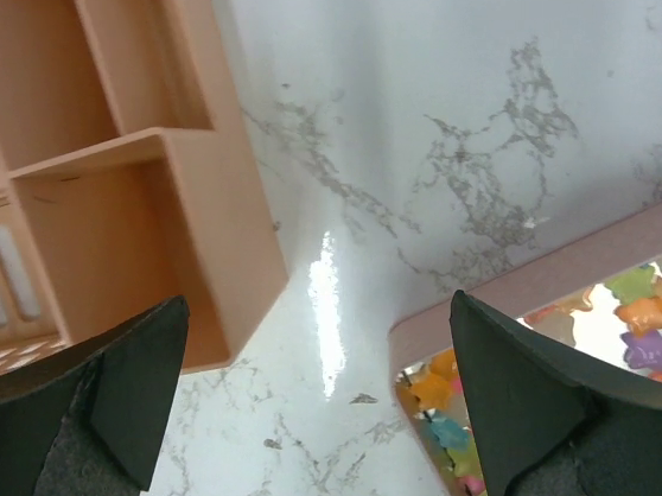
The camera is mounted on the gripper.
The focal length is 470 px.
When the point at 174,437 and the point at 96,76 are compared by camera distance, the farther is the point at 174,437.
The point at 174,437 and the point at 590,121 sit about 28 cm from each other.
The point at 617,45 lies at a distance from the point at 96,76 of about 24 cm.
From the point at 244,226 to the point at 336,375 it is 10 cm.
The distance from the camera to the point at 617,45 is 20 cm.
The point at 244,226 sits 20 cm from the camera.
